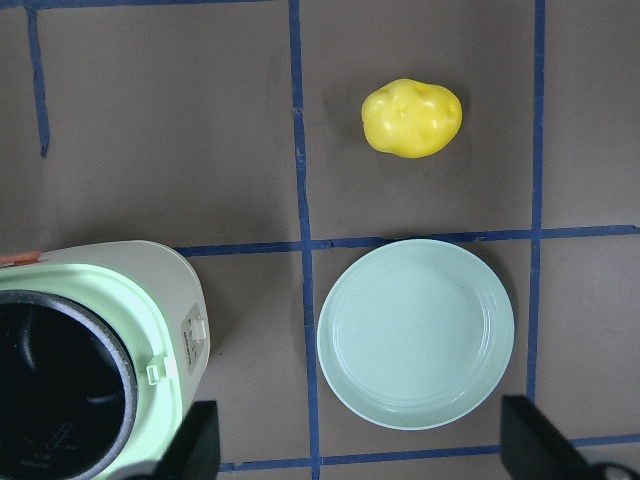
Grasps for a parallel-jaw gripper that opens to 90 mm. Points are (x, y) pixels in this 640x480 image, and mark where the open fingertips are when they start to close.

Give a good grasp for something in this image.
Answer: [[398, 168], [416, 73]]

